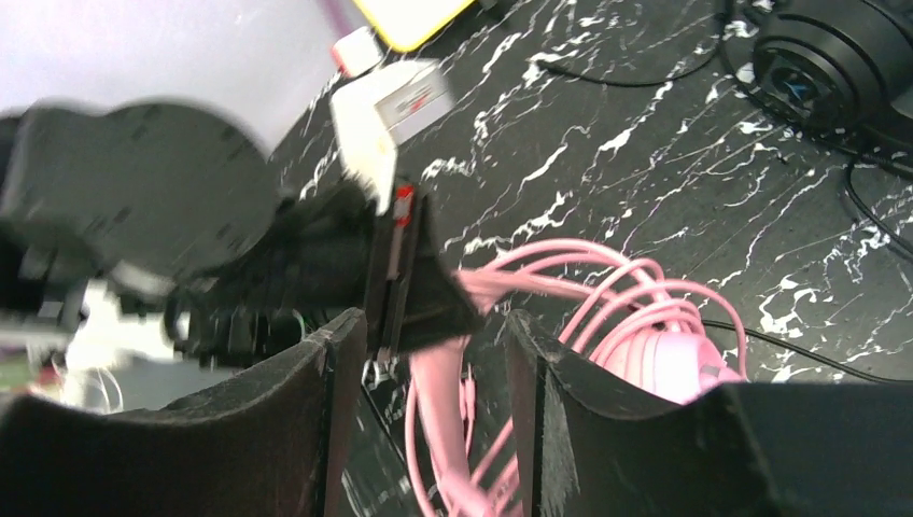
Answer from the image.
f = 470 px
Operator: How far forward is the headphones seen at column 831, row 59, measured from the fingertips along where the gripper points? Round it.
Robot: Approximately 18 centimetres.
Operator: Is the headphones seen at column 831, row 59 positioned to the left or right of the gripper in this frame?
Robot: Right.
